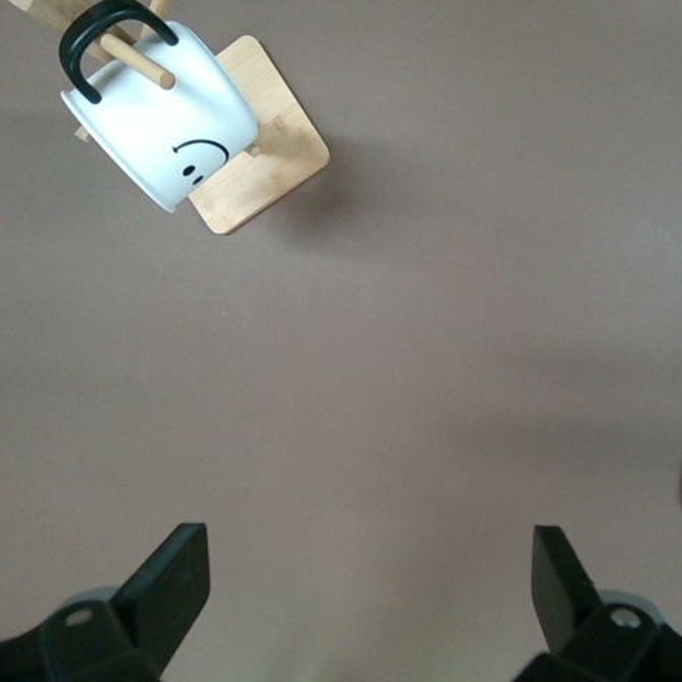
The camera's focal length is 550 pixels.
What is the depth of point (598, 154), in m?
0.605
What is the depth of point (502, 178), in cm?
61.1
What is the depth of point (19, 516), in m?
0.680
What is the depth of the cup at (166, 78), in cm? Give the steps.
True size: about 8.7 cm
Edges: (95, 140), (205, 45)
Size in the image = sqrt((205 - 95)^2 + (140 - 45)^2) = 145 px
Distance from the camera = focal length * true size / size in the image = 550 * 8.7 / 145 = 33.0 cm
